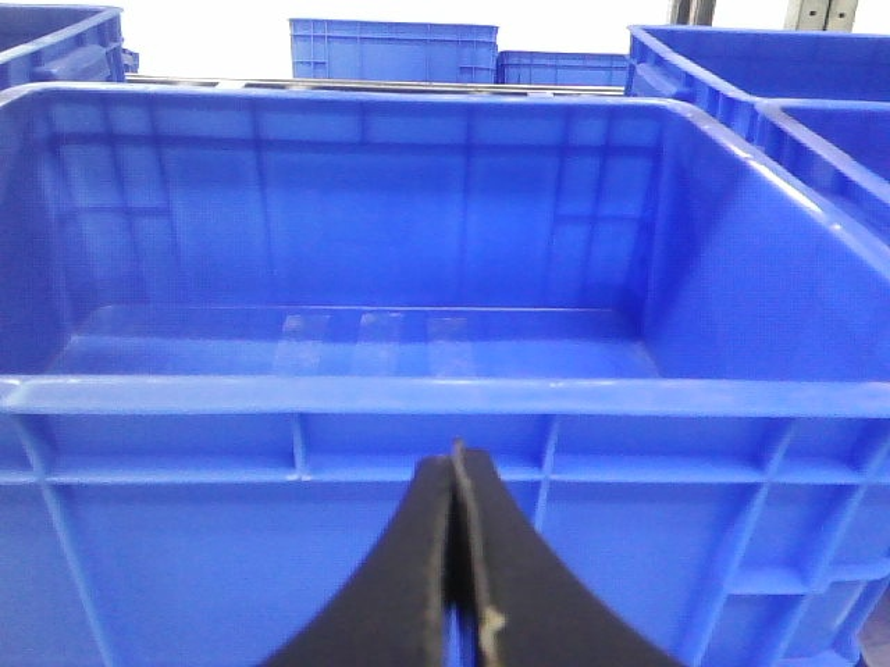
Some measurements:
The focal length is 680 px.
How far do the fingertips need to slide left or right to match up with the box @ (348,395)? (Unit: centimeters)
left: 2.7 cm
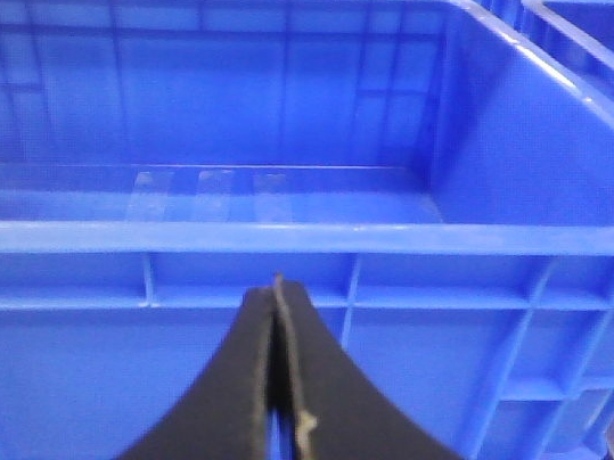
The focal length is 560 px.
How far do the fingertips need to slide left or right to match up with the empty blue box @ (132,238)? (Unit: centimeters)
left: 4.4 cm
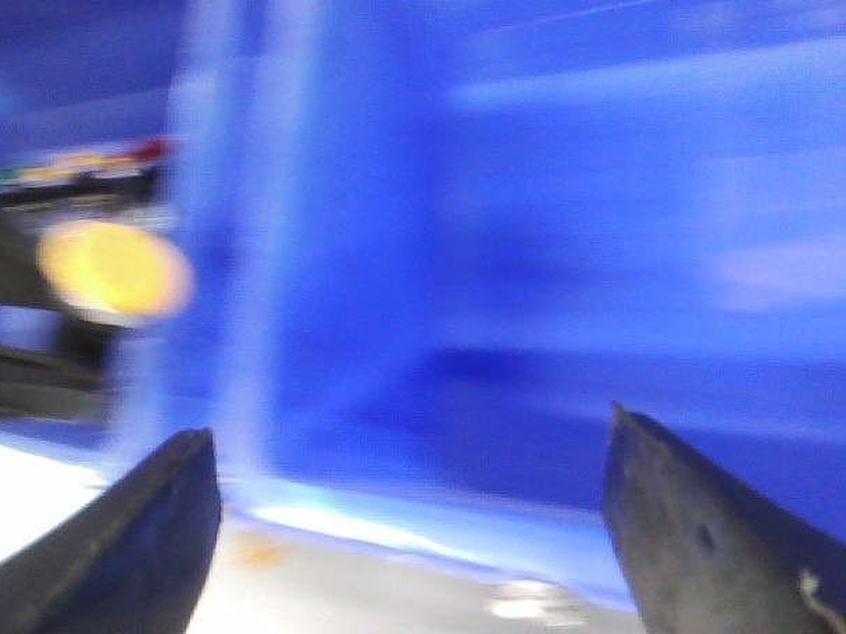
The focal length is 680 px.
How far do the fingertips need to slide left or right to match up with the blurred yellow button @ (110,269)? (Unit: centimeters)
left: 9.8 cm
